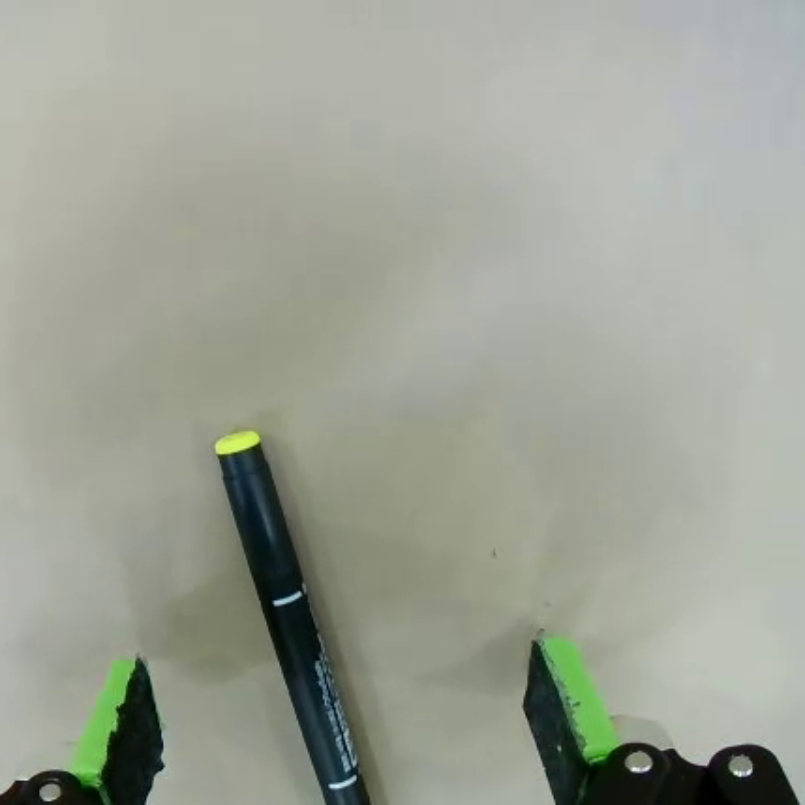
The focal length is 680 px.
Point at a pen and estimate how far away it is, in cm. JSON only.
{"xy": [256, 507], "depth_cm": 13.5}
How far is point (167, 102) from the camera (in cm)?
11.8
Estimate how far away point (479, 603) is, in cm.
14.6
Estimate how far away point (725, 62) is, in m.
0.105
